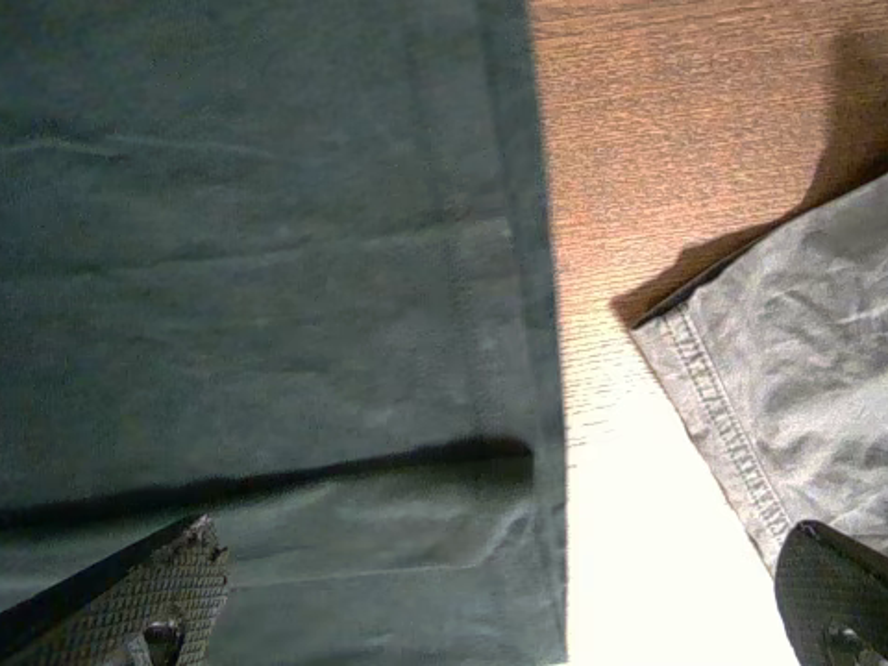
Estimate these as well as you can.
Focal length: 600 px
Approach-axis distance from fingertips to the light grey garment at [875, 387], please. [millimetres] Around 135 mm
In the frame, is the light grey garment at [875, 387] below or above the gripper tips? Above
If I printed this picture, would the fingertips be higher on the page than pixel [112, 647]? Yes
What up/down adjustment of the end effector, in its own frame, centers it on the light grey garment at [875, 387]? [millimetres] Down by 47 mm
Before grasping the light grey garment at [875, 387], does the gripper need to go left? No
